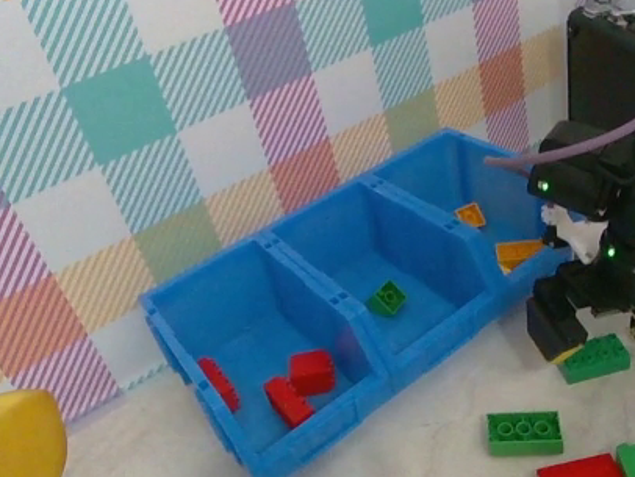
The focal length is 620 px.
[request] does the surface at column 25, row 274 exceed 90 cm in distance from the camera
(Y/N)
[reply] N
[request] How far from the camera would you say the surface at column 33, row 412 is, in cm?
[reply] 9.1 cm
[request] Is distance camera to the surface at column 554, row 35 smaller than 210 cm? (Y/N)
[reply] Y
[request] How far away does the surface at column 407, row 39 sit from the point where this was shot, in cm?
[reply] 77.3 cm
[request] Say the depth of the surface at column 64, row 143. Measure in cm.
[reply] 61.5 cm
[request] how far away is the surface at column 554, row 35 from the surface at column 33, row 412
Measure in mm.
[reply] 980 mm
